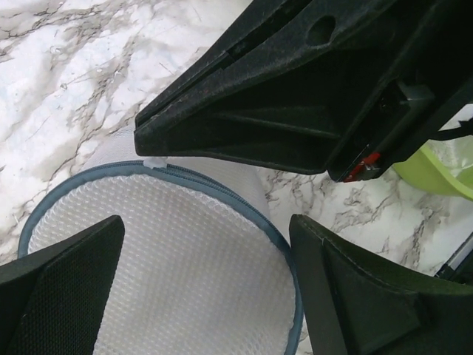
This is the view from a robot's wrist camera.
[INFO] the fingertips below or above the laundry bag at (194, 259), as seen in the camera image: above
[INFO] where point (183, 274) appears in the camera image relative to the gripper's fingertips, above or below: below
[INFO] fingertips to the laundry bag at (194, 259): 2 cm
